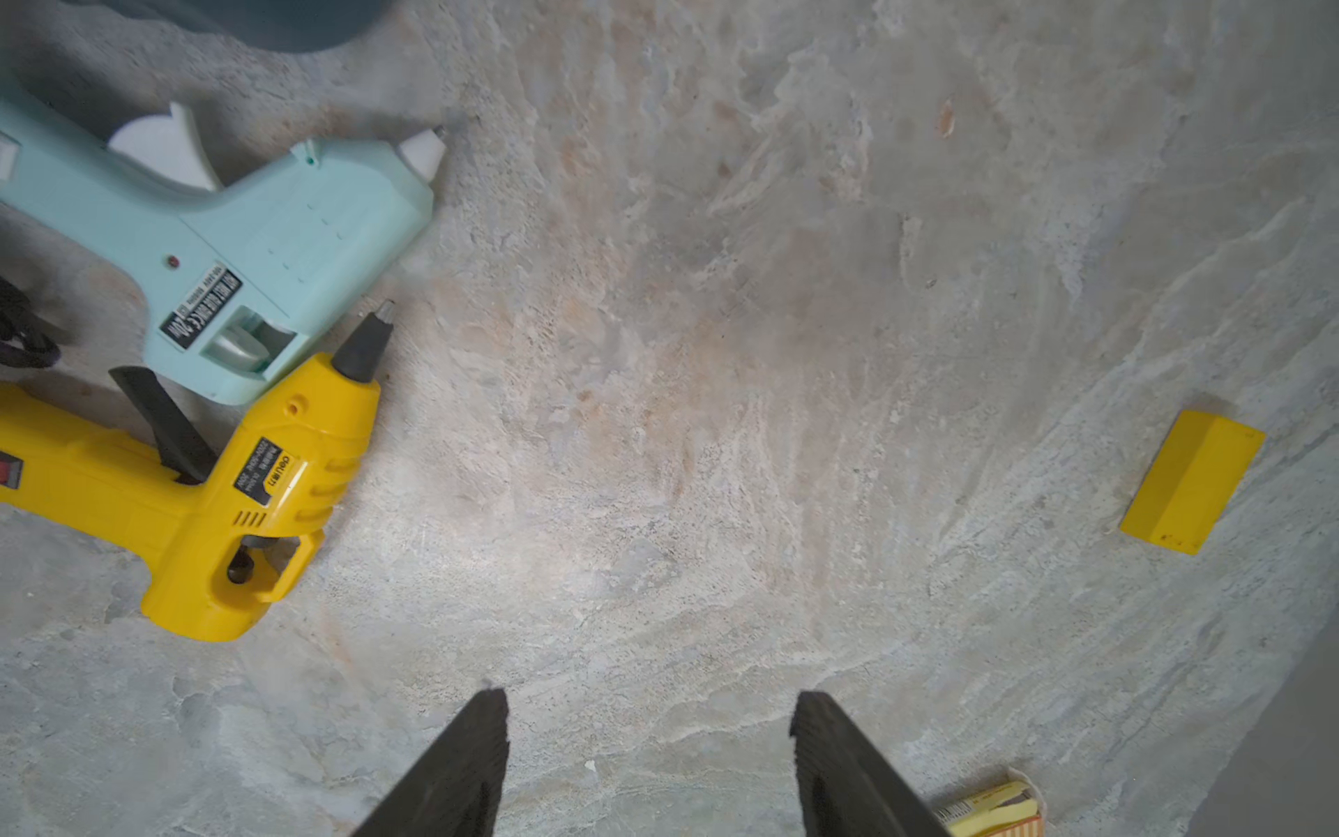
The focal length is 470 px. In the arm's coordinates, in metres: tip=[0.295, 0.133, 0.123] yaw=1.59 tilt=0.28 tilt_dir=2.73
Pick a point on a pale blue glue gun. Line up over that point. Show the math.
Pale blue glue gun: at (248, 263)
Spot straight below the gripper: (622, 512)
Offset right in the picture: about -0.118 m
Offset up in the picture: about 0.089 m
Picture right, in the arm's axes = (cos(yaw), sin(yaw)) = (cos(1.59), sin(1.59)) = (-0.019, 1.000)
Picture up, in the arm's axes = (-sin(yaw), cos(yaw)) = (-1.000, -0.019)
Move = offset right * picture right + offset up * picture up = -0.118 * (-0.019, 1.000) + 0.089 * (-1.000, -0.019) = (-0.087, -0.120) m
Target = tip + move = (0.295, 0.133) + (-0.087, -0.120) = (0.208, 0.013) m
Distance to move = sqrt((-0.087)^2 + (-0.120)^2) = 0.148 m
Already lined up (within 0.02 m)? 0.148 >= 0.02, so no
